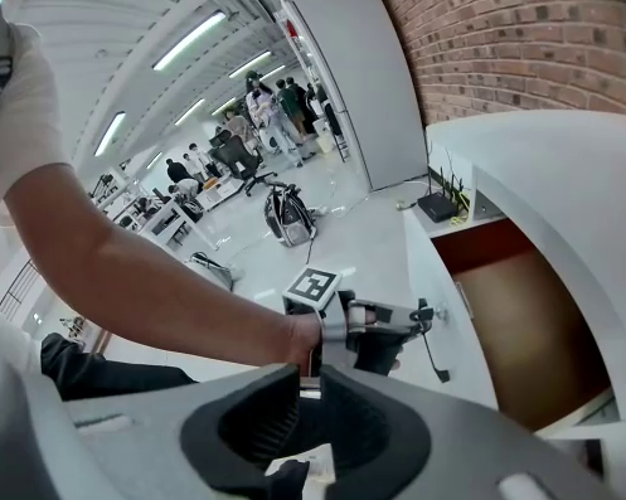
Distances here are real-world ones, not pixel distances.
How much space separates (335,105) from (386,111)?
0.350 meters

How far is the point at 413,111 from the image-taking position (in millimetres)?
1137

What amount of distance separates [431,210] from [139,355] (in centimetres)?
299.4

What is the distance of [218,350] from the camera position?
0.177 meters

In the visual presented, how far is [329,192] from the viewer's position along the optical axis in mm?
1959

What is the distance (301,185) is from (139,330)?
2473mm

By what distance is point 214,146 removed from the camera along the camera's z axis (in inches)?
99.58

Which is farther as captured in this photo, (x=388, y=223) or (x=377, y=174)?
(x=377, y=174)

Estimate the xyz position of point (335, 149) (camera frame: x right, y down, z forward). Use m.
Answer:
(0.384, -1.709, 3.060)

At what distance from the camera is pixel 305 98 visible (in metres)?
4.403

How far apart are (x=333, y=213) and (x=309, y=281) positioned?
1429mm

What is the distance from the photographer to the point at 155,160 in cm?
546.4

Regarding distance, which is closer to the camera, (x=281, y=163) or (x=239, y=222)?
(x=239, y=222)

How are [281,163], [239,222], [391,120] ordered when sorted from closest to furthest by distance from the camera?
[391,120], [239,222], [281,163]

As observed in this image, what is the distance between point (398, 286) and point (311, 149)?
362.8cm

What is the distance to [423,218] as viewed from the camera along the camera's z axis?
3.728 feet

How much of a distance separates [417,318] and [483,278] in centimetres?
17.1

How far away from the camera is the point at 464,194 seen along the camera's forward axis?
99.5 centimetres

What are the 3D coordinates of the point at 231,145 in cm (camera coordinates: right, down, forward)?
(-120.0, -158.2, 255.7)

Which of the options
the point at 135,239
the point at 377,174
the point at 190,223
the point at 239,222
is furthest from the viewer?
the point at 239,222

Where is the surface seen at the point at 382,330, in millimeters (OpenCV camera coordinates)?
(82, 93, 204)

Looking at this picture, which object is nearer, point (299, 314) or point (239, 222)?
point (299, 314)

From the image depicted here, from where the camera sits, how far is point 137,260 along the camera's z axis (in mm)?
143
